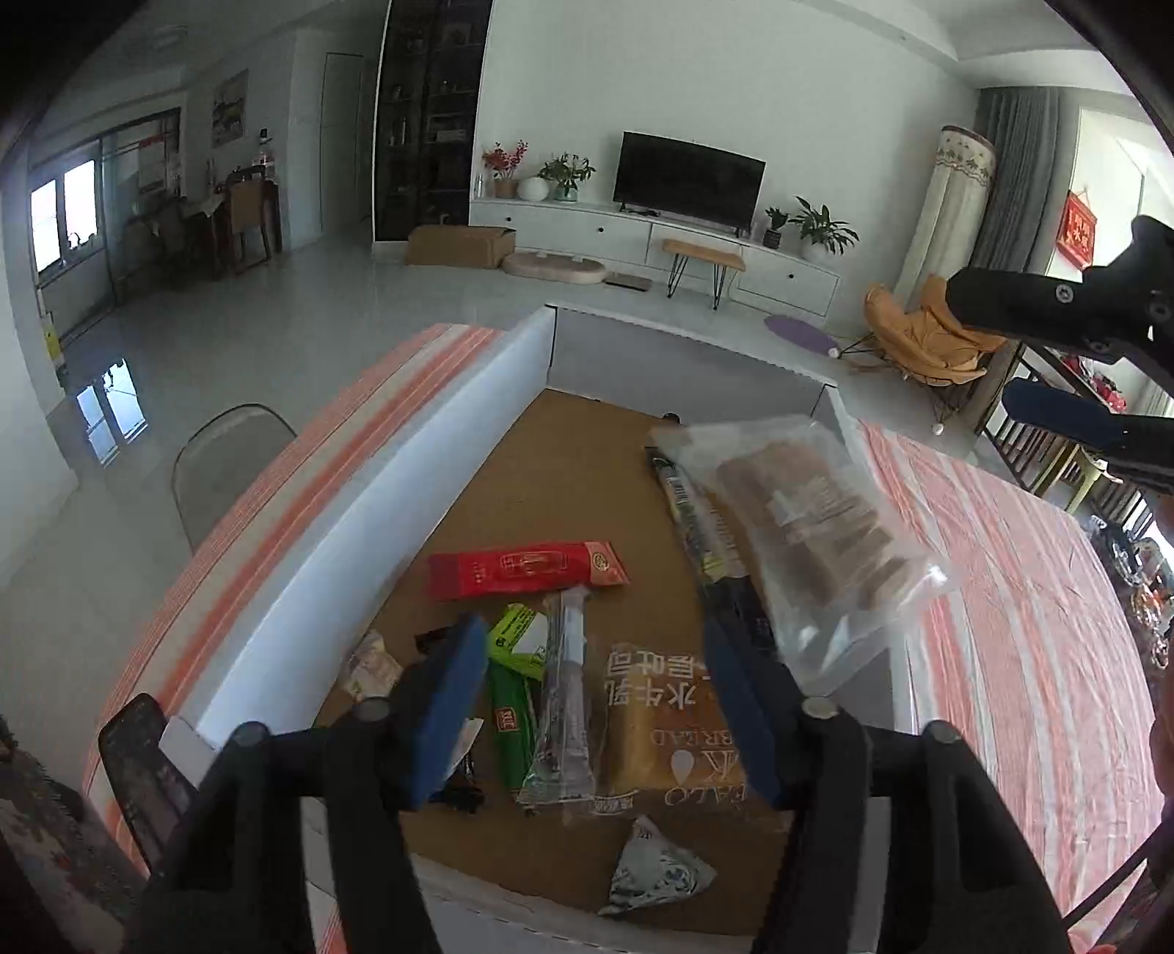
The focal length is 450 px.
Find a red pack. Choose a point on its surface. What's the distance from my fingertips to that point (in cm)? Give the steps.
Where the fingertips would meet: at (592, 621), depth ≈ 13.1 cm
Red pack: at (525, 569), depth ≈ 28.0 cm
Ahead = object depth - fingertip depth = 28.0 - 13.1 = 14.9 cm
Right of the fingertips ≈ -4.2 cm
Down from the fingertips ≈ 0.7 cm
Total distance = sqrt(ahead^2 + right^2 + down^2) = sqrt(14.9^2 + (-4.2)^2 + 0.7^2) = 15.5 cm
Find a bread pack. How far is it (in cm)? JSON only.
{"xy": [661, 727], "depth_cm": 19.8}
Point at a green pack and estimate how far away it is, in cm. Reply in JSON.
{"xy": [514, 646], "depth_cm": 24.6}
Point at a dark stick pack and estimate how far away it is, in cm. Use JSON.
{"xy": [698, 544], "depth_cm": 33.8}
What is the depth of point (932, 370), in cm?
152.6
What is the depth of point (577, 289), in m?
2.288
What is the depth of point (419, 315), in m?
1.926
